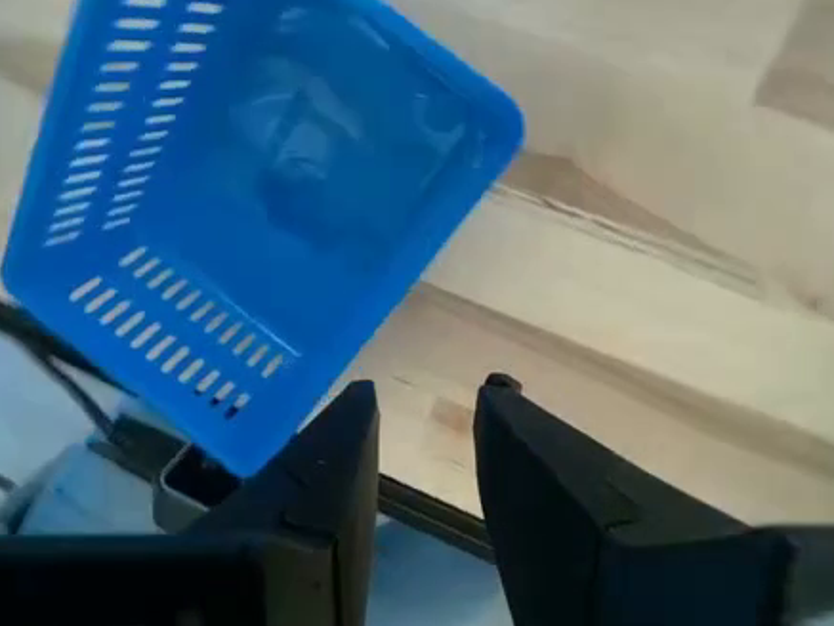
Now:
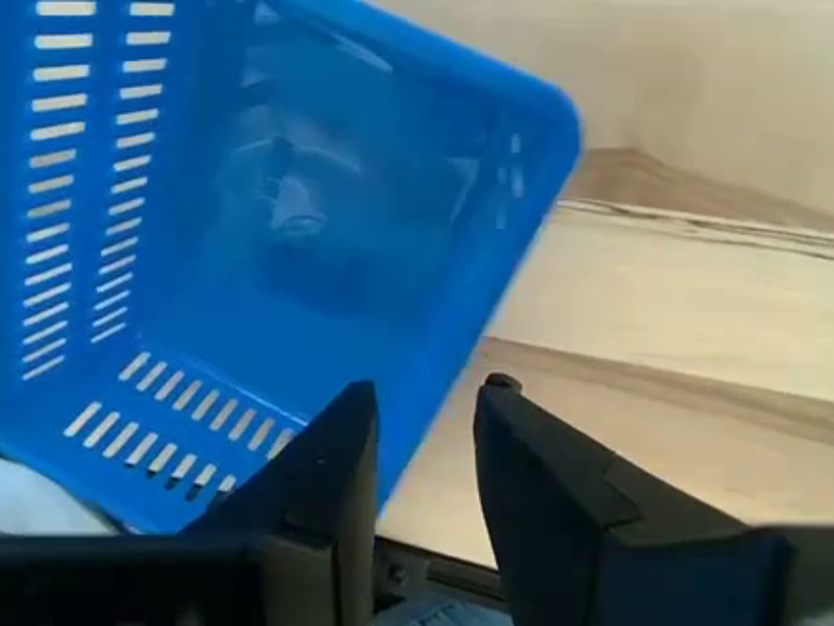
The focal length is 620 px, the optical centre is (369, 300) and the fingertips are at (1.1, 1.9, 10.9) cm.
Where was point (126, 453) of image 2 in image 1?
[119, 323]
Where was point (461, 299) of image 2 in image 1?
[409, 253]
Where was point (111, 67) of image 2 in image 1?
[181, 4]
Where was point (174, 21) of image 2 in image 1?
out of view
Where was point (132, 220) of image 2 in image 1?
[161, 132]
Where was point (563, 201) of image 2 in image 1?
[510, 188]
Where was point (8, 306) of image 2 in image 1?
[52, 179]
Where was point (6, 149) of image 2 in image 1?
[88, 51]
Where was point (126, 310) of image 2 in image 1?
[135, 207]
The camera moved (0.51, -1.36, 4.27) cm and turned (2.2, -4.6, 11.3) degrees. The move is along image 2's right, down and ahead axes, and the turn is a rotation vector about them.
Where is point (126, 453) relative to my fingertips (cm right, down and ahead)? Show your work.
Match in image 1: (119, 323)
Lens distortion: small
Corrected for the turn = (119, 323) rotated by (-2.2, 4.6, -11.3) degrees = (185, 388)
Parallax in y = 388 - 453 = -65 px
Pixels from centre = 388 - 300 = 88 px
Depth = (focal length * move down - pixels from centre * move ahead) / parallax = (620 * (-1.36) - 88 * 4.27) / (-65) = (-843.2 - 375.76) / (-65) = -1218.96 / (-65) = 18.8 cm
Right of the camera = (x - centre x) * depth / focal length = (126 - 369) * 18.8 / 620 = -7.4 cm
Down from the camera = (y - centre y) * depth / focal length = (453 - 300) * 18.8 / 620 = 4.6 cm
Offset = (right, down, depth) - fingertips = (-7.4, 4.6, 18.8) - (1.1, 1.9, 10.9) = (-8.5, 2.7, 7.9) cm
Would the fingertips close on that exact spot? no
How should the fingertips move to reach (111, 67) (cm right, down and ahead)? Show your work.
Match in image 1: (181, 4)
Lens distortion: small
Corrected for the turn = (181, 4) rotated by (-2.2, 4.6, -11.3) degrees = (187, 75)
Parallax in x = 187 - 111 = 76 px
Pixels from centre = 187 - 369 = -182 px
Depth = (focal length * move right - pixels from centre * move ahead) / parallax = (620 * 0.51 - (-182) * 4.27) / 76 = (316.2 - (-777.14)) / 76 = 1093.34 / 76 = 14.4 cm
Right of the camera = (x - centre x) * depth / focal length = (111 - 369) * 14.4 / 620 = -6.0 cm
Down from the camera = (y - centre y) * depth / focal length = (67 - 300) * 14.4 / 620 = -5.4 cm
Offset = (right, down, depth) - fingertips = (-6.0, -5.4, 14.4) - (1.1, 1.9, 10.9) = (-7.1, -7.3, 3.5) cm
Would the fingertips close on that exact spot? no
